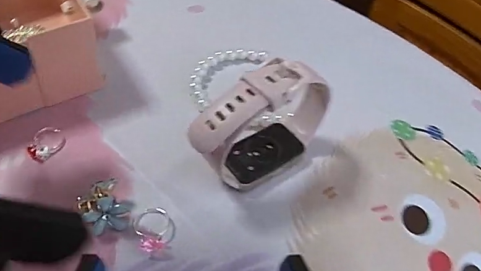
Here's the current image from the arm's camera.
### Before I do anything, I need to know how wide the pink watch is. In inches, please.
2.3 in

### how far away is the pink watch from the camera in this shot
In inches, please.
6.9 in

